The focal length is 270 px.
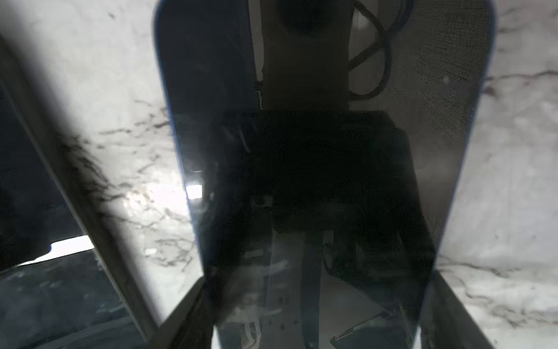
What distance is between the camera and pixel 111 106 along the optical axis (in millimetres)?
79

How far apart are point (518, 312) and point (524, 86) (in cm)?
8.2

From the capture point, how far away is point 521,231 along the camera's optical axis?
0.269ft

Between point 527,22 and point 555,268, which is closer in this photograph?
point 527,22

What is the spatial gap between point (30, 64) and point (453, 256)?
137 mm

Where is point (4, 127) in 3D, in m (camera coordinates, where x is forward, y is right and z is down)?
(0.081, -0.075, -0.013)

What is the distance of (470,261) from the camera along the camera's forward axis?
0.296 ft

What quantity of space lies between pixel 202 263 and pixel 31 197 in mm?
57

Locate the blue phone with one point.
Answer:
[325, 115]

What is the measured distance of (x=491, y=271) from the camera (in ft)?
0.30

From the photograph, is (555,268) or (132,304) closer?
(555,268)

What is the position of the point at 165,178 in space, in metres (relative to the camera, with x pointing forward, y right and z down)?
(0.088, -0.034, 0.001)

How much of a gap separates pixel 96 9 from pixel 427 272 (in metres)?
0.11

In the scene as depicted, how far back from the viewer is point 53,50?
7.3 cm

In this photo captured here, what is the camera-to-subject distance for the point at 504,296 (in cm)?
9.6

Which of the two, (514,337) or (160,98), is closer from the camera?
(160,98)

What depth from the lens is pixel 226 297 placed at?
0.09 meters

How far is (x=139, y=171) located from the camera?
3.47 inches
